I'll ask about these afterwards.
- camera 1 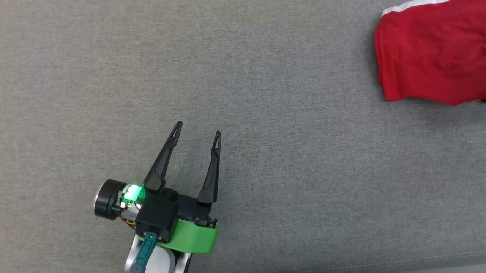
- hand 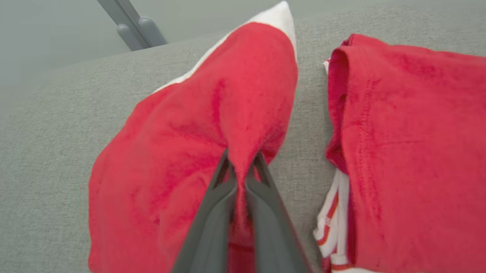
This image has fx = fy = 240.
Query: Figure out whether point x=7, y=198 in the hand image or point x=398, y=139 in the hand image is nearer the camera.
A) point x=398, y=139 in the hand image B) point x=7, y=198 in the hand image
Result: A
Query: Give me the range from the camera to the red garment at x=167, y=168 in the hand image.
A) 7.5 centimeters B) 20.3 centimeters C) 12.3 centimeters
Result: C
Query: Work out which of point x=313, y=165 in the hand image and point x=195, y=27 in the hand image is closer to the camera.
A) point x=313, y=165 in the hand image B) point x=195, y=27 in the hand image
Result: A
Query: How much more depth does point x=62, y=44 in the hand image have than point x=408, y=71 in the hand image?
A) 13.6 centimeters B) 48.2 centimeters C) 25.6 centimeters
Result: B
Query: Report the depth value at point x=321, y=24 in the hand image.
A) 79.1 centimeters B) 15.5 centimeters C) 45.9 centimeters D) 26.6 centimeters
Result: D
